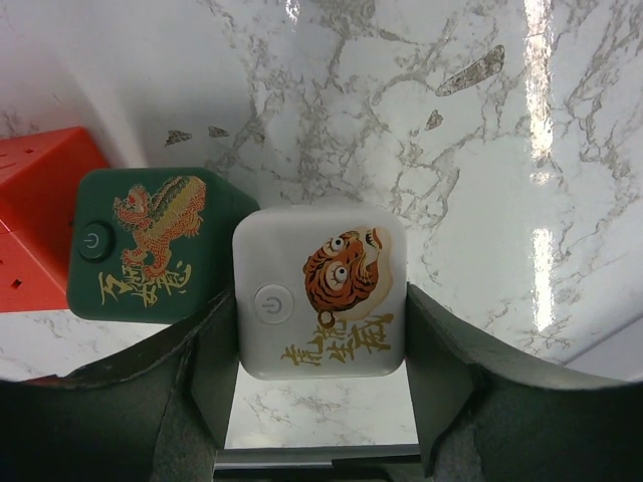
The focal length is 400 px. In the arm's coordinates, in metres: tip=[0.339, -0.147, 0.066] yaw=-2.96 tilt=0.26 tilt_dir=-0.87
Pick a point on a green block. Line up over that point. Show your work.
Green block: pixel (155, 228)
Going straight down, the gripper lands at: (322, 292)
Offset right in the image ~ -0.058 m
Offset up in the image ~ 0.026 m
Image right, in the arm's axes = (cos(yaw), sin(yaw)) = (cos(-2.96), sin(-2.96)) = (-0.984, -0.181)
Image up, in the arm's axes = (-sin(yaw), cos(yaw)) = (0.181, -0.984)
Move = offset right * image right + offset up * image up = -0.058 * (-0.984, -0.181) + 0.026 * (0.181, -0.984) = (0.062, -0.015) m
Target = tip + move = (0.339, -0.147) + (0.062, -0.015) = (0.401, -0.162) m
Distance to move = sqrt(0.062**2 + (-0.015)**2) = 0.064 m
Already lined up (within 0.02 m)? 0.064 >= 0.02, so no
